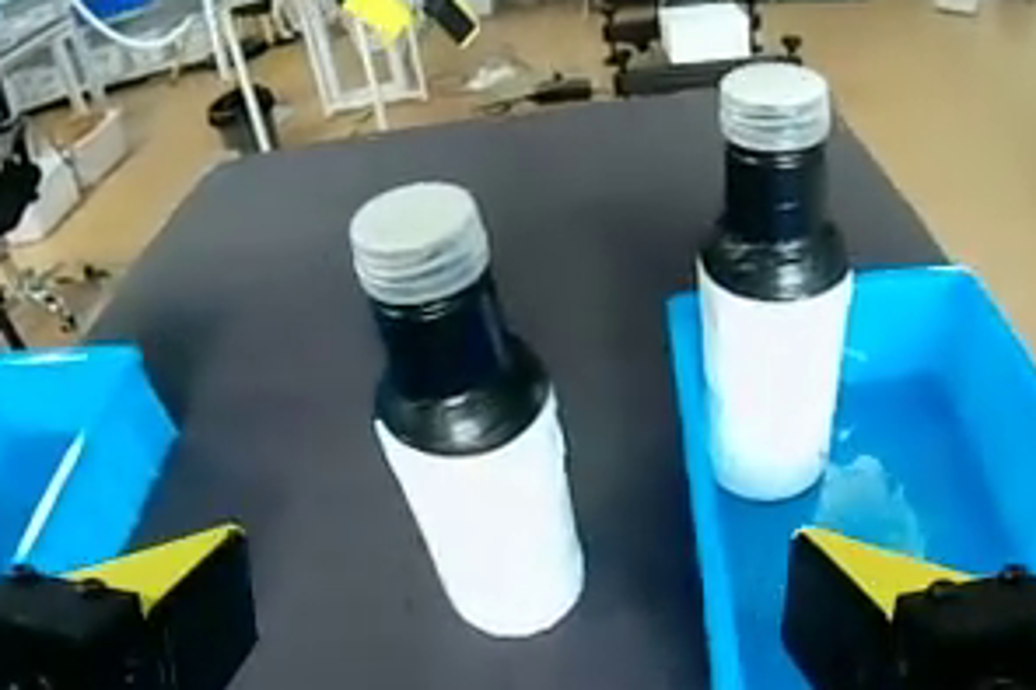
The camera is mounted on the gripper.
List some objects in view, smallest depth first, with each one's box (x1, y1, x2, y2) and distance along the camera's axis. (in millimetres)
black bottle: [350, 182, 584, 637]; 232 mm
black bottle: [700, 63, 854, 501]; 271 mm
black trash can: [206, 84, 280, 154]; 2506 mm

